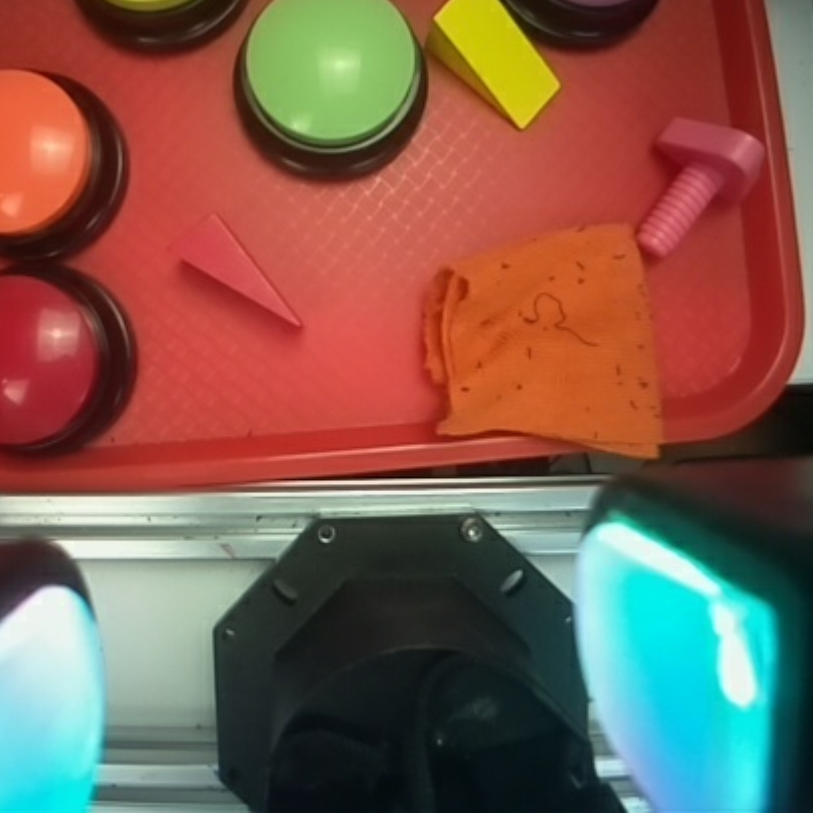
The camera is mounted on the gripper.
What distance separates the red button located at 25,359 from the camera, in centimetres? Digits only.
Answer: 26.1
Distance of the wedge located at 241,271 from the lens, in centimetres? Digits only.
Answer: 27.6
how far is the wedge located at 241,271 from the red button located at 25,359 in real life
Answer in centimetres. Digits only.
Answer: 9.3
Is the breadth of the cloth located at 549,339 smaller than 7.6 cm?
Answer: no
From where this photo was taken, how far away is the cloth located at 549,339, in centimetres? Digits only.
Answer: 27.5
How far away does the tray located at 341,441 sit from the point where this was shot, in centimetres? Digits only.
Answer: 29.1
